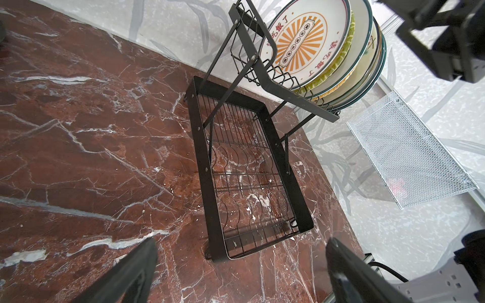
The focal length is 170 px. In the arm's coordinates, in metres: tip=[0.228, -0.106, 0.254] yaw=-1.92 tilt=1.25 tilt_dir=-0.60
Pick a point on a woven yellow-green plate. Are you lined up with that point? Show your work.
Woven yellow-green plate: pixel (327, 73)
Spot straight below the gripper: (142, 281)
Gap right in the image ≈ 0.141 m
Gap up in the image ≈ 0.258 m
Image right, in the arm's axes = (cos(yaw), sin(yaw)) = (cos(-1.92), sin(-1.92)) = (-0.342, -0.940)
Image up, in the arm's axes = (-sin(yaw), cos(yaw)) = (0.940, -0.342)
Move = gap right * image right + gap up * image up = 0.141 * (-0.342, -0.940) + 0.258 * (0.940, -0.342) = (0.194, -0.221) m
Target = tip + move = (0.228, -0.106) + (0.194, -0.221) = (0.422, -0.327) m
Length of the move = sqrt(0.194^2 + (-0.221)^2) = 0.294 m
Lined up (within 0.02 m)? 0.294 >= 0.02, so no
